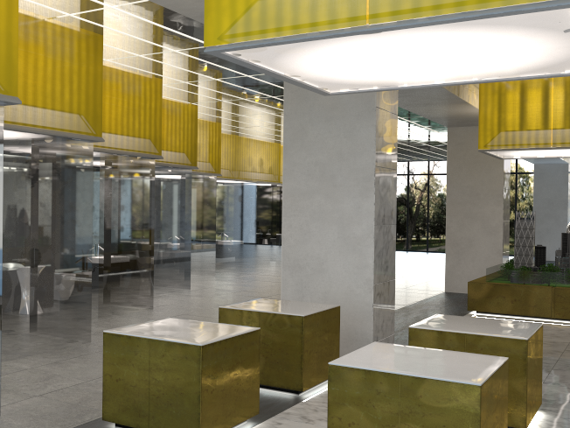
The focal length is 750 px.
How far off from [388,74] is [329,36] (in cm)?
237

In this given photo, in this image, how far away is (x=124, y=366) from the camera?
8.43 m

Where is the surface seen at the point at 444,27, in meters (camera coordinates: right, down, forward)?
(1.27, -1.56, 6.95)

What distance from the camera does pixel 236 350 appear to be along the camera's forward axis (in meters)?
8.87

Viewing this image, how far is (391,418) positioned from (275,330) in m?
3.79

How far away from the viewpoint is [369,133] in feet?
45.0

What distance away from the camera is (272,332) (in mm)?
11013

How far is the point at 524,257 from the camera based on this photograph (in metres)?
23.0

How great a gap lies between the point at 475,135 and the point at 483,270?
14.1 feet

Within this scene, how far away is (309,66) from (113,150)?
951cm

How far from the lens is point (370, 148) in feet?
44.9

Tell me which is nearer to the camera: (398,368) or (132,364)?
(398,368)

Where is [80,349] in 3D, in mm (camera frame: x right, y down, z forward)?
(-3593, 2470, 13131)

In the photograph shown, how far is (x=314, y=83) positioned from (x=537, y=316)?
42.8 ft

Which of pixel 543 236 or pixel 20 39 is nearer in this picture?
pixel 20 39

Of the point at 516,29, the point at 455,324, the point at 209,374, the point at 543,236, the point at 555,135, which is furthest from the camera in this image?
the point at 543,236

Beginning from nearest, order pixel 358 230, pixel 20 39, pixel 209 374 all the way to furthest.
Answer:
pixel 209 374
pixel 20 39
pixel 358 230

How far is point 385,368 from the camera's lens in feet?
24.5

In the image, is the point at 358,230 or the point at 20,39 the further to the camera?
the point at 358,230

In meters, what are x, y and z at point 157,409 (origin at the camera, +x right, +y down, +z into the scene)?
(-1.38, 2.17, 8.27)

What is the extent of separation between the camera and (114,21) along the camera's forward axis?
1297 cm

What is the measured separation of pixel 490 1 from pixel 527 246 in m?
17.4

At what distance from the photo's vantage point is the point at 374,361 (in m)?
7.77
